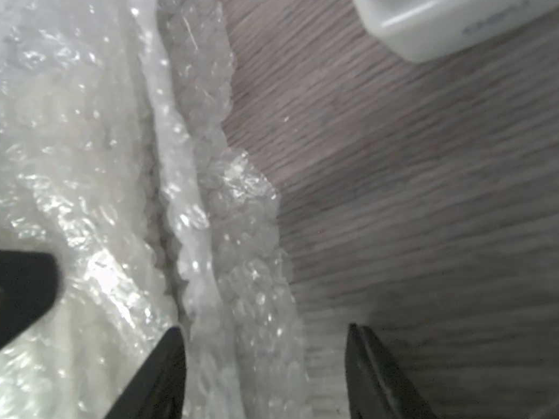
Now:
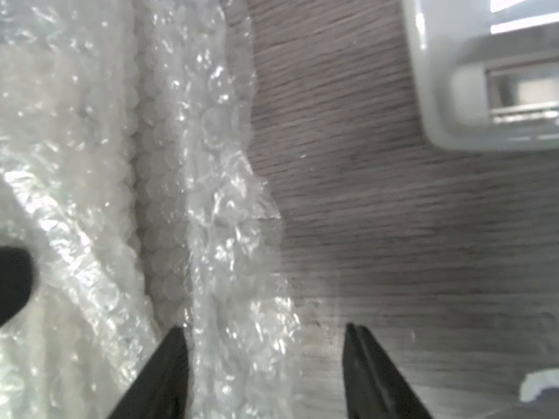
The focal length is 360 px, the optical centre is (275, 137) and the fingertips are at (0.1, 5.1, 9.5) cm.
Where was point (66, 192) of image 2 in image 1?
[78, 190]
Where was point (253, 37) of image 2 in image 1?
[225, 19]
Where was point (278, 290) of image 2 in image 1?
[280, 272]
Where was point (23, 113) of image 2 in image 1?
[36, 122]
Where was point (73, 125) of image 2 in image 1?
[81, 128]
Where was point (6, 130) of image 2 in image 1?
[22, 139]
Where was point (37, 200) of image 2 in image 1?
[53, 200]
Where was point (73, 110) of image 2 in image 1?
[80, 115]
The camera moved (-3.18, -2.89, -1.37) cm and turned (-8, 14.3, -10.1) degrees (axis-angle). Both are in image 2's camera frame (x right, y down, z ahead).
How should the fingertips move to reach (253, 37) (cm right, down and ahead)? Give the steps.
Same point in image 1: (225, 19)
Lens distortion: small
Corrected for the turn = (225, 19) rotated by (8, -14.3, 10.1) degrees = (152, -66)
Disparity in y = -66 - 37 = -103 px
Pixels from centre = -66 - 137 = -203 px
Depth = (focal length * move down - pixels from centre * move ahead) / disparity = (360 * (-2.89) - (-203) * (-1.37)) / (-103) = (-1040.4 - 278.11) / (-103) = -1318.51 / (-103) = 12.8 cm
Right of the camera: about -0.8 cm
Down from the camera: about -3.3 cm
Offset = (right, down, depth) - fingertips = (-0.8, -3.3, 12.8) - (0.1, 5.1, 9.5) = (-0.9, -8.4, 3.3) cm
Would closing now pinch that exact spot? no
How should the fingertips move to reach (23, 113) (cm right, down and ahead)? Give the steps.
Same point in image 1: (36, 122)
Lens distortion: small
Corrected for the turn = (36, 122) rotated by (8, -14.3, 10.1) degrees = (-119, -2)
Disparity in x = -119 - 23 = -142 px
Pixels from centre = -119 - 275 = -394 px
Depth = (focal length * move right - pixels from centre * move ahead) / disparity = (360 * (-3.18) - (-394) * (-1.37)) / (-142) = (-1144.8 - 539.78) / (-142) = -1684.58 / (-142) = 11.9 cm
Right of the camera = (x - centre x) * depth / focal length = (23 - 275) * 11.9 / 360 = -8.3 cm
Down from the camera = (y - centre y) * depth / focal length = (113 - 137) * 11.9 / 360 = -0.8 cm
Offset = (right, down, depth) - fingertips = (-8.3, -0.8, 11.9) - (0.1, 5.1, 9.5) = (-8.4, -5.9, 2.4) cm
Would closing now pinch that exact spot? no
